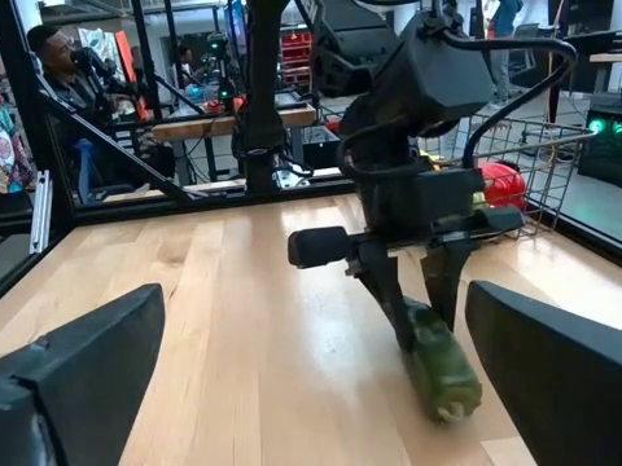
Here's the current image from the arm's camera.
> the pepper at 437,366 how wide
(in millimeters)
Maybe 42 millimeters.
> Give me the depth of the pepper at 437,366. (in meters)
Depth: 0.291 meters.
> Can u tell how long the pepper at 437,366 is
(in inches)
About 3.6 inches, I think.
